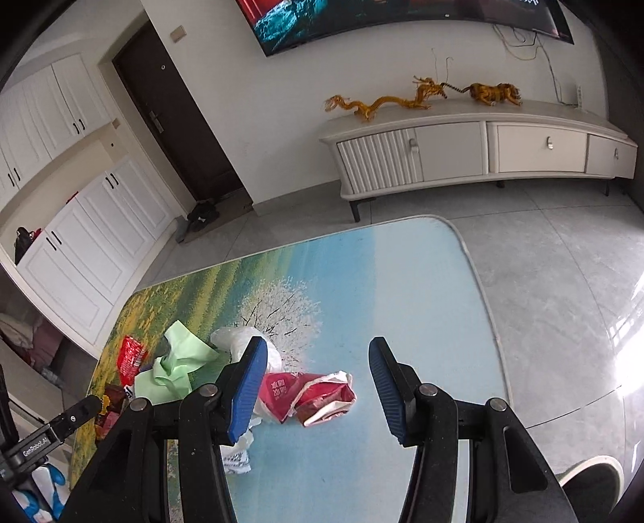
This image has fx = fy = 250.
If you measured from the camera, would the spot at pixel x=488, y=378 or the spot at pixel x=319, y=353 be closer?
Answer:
the spot at pixel x=488, y=378
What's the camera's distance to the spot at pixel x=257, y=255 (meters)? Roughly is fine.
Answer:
0.30 metres
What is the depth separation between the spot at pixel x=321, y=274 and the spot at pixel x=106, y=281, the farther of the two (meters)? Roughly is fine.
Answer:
1.13 metres
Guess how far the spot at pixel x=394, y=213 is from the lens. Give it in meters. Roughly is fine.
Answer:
1.01 metres
